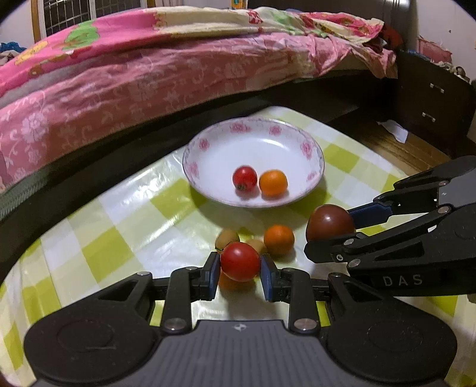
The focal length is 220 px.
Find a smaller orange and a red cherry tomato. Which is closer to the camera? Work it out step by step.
Smaller orange: pixel (278, 239), depth ~ 20.4 cm
Red cherry tomato: pixel (240, 262), depth ~ 13.8 cm
Depths: 13.8 < 20.4
Closer: red cherry tomato
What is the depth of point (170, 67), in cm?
26.6
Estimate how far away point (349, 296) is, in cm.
7.4
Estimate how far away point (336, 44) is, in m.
0.463
